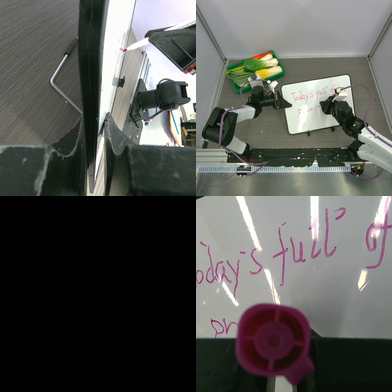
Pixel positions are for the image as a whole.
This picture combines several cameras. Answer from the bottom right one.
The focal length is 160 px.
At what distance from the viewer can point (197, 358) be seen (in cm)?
3.1

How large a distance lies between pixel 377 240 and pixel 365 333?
8.9 centimetres

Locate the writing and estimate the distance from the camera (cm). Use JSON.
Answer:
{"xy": [282, 257], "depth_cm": 16.8}

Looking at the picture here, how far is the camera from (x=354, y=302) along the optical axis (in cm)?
15.7

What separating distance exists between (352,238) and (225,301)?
0.550 ft

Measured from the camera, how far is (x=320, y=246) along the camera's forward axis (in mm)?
153

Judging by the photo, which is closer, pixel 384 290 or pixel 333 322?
pixel 384 290

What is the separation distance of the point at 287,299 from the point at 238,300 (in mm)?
67

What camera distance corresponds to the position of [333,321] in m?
0.169

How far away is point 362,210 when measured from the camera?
0.135 metres

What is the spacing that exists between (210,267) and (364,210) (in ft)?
0.601

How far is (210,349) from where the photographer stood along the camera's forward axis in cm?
3.2

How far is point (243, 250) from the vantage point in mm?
180

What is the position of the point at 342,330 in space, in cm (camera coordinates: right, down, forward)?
(5.1, 3.8, 16.8)

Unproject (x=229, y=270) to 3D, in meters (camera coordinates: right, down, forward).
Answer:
(-0.080, -0.029, 0.193)

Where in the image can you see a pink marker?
(273, 341)

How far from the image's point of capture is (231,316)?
212 millimetres

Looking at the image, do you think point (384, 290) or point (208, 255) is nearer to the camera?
point (384, 290)

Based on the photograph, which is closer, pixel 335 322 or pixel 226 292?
pixel 335 322
